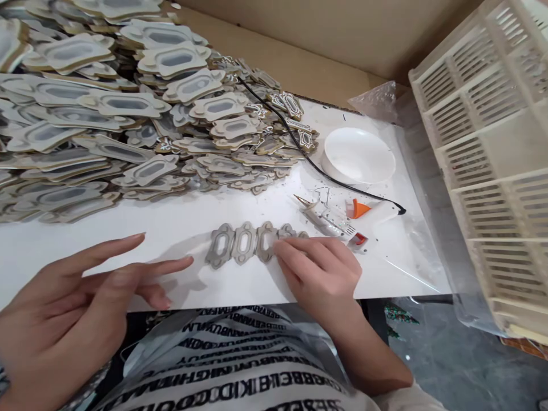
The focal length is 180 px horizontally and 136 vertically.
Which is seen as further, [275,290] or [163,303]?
[275,290]

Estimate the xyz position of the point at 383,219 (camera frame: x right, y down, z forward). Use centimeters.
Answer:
(15.6, 2.7, 23.8)

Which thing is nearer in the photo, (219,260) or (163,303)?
(163,303)

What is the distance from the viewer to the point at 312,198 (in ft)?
0.83

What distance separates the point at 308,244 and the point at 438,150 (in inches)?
11.65

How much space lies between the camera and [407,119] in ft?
1.09

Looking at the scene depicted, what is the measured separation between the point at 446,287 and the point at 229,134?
0.41 metres

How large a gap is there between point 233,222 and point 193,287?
0.09 m

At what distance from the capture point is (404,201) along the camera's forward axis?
0.28 meters

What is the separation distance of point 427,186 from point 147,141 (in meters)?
0.43

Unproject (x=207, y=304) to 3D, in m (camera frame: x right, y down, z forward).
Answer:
(-0.066, 0.132, 0.191)

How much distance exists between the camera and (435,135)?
265mm

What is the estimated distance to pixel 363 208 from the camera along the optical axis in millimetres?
244

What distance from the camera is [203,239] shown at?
0.683 feet

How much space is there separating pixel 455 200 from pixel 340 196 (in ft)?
0.54

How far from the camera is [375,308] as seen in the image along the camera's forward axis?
0.35 metres

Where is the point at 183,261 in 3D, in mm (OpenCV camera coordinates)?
(-68, 57, 146)

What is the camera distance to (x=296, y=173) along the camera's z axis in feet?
0.85

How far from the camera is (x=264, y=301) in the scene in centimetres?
20.1

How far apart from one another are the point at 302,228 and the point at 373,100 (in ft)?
1.19
